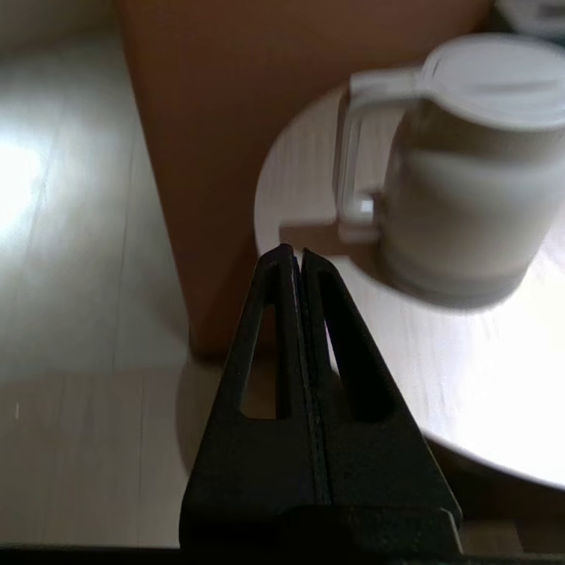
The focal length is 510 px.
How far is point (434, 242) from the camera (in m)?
0.407
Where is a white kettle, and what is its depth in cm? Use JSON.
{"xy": [501, 95], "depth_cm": 34.6}
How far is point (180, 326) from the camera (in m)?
1.290
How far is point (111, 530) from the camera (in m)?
1.016
